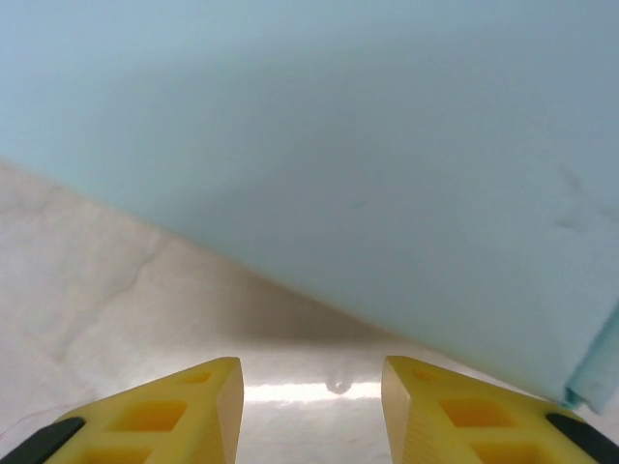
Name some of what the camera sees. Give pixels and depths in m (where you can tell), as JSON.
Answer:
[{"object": "table", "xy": [96, 270], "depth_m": 0.108}, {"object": "box", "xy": [368, 136]}]

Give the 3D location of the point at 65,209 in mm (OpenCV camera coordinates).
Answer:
(-67, -7, 105)

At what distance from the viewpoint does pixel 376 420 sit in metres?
0.11

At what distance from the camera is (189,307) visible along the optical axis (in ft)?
0.35

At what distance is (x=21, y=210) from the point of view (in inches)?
4.18

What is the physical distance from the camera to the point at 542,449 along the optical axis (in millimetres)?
56

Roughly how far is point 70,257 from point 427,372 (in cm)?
10.0

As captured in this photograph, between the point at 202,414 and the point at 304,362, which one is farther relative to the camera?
the point at 304,362

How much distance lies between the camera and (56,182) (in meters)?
0.10

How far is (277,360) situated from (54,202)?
7.7 cm

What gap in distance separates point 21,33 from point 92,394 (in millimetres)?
103

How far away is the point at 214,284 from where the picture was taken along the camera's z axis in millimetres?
106

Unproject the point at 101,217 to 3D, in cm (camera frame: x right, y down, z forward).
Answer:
(-5.7, -0.5, 10.5)

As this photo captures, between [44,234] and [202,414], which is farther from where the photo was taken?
[44,234]

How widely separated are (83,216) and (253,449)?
0.278 feet

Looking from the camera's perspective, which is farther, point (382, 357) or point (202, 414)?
point (382, 357)

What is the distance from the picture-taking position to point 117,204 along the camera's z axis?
0.339 feet

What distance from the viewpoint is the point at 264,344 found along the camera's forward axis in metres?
0.11
